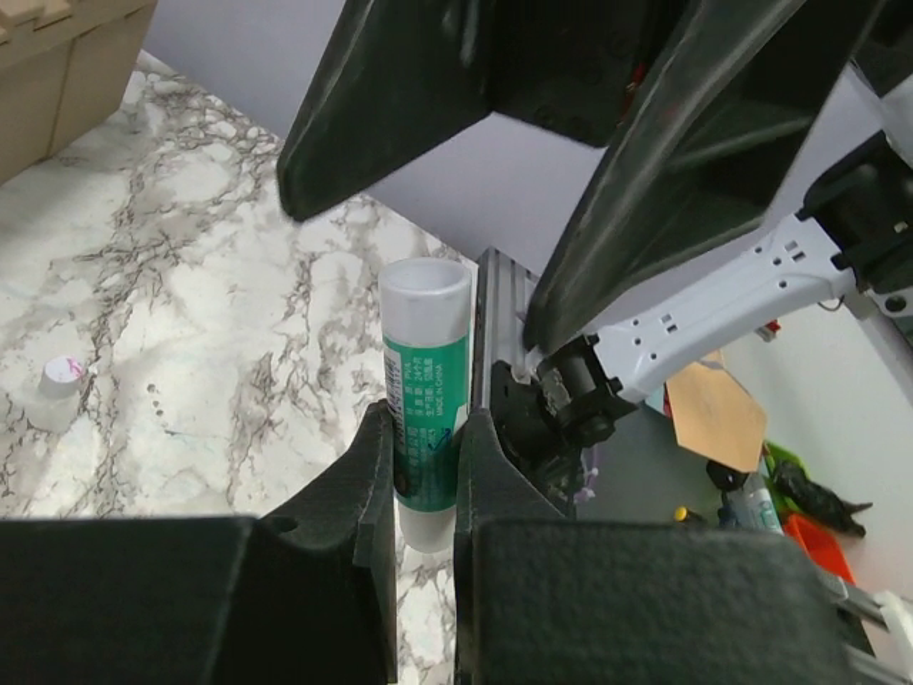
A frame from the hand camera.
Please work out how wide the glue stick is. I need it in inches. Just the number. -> 0.7
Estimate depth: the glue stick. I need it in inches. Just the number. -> 4.4
